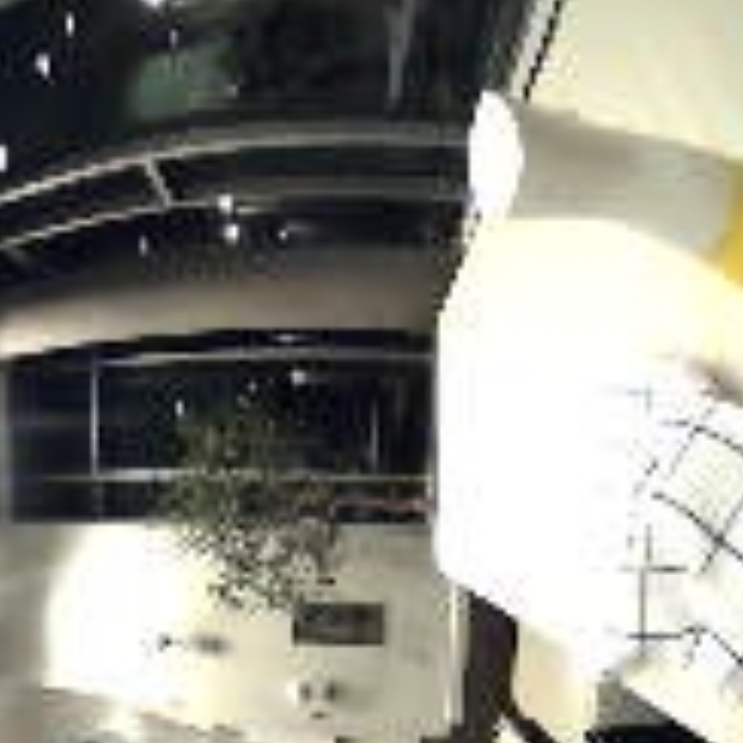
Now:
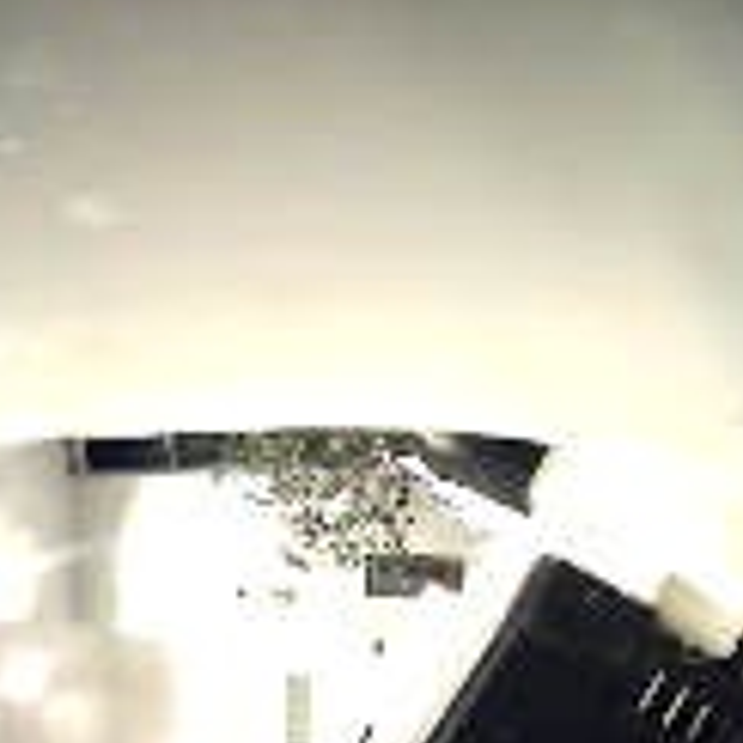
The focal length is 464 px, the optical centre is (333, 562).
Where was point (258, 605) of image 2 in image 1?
[184, 654]
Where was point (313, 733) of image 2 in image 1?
out of view
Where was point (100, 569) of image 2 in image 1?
[22, 619]
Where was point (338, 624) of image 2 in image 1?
[264, 671]
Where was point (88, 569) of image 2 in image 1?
[10, 618]
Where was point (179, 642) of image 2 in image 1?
[102, 694]
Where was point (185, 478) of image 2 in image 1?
[113, 526]
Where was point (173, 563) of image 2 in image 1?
[98, 611]
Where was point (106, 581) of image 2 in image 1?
[28, 632]
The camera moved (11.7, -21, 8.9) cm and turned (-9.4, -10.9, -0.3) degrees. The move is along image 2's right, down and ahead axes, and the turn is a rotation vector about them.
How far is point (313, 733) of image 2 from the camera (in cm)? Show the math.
Same point in image 1: out of view, so can't triangulate
Depth: about 353.3 cm
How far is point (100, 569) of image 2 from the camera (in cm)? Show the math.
Same point in image 1: (22, 619)
Lens distortion: too large to triangulate
Depth: about 367.3 cm
